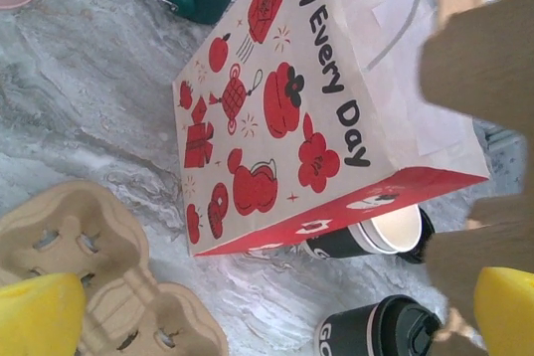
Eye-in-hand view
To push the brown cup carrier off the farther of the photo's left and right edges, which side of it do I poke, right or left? Left.
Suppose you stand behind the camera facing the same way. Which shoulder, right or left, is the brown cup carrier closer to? Left.
